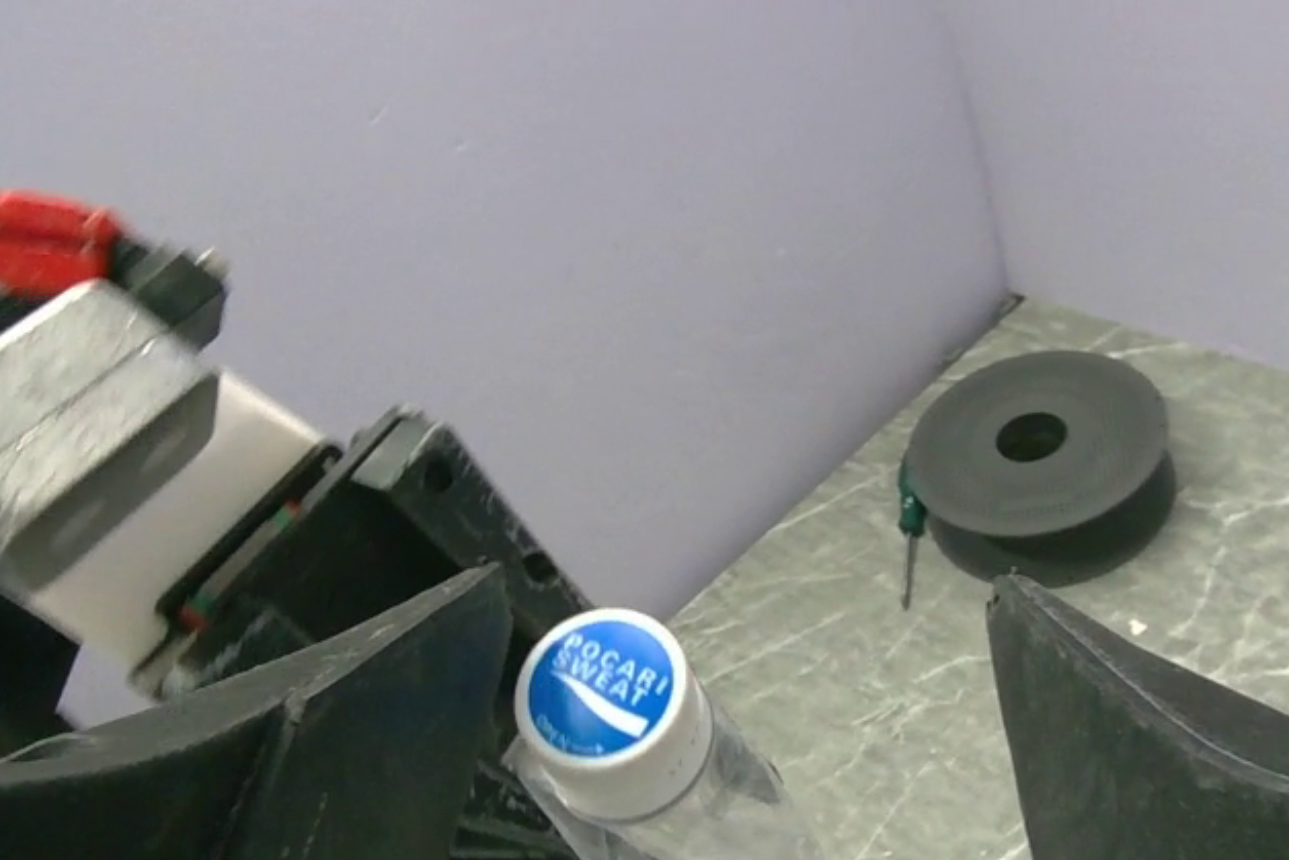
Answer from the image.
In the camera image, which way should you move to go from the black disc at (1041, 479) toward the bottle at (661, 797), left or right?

left

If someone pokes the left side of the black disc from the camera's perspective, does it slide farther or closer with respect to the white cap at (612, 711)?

farther

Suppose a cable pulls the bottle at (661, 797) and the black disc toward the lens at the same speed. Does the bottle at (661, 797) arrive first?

yes

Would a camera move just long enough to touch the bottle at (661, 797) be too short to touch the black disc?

yes

